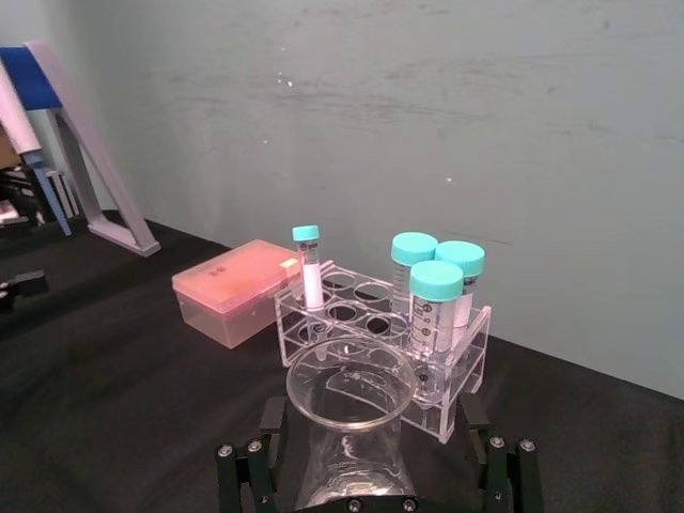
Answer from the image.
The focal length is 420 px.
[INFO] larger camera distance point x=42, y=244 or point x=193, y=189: Point x=193, y=189
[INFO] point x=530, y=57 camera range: 539 mm
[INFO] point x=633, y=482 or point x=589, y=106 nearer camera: Point x=633, y=482
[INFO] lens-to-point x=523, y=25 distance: 530 mm
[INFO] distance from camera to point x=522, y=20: 528 mm
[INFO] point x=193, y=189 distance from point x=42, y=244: 505 mm
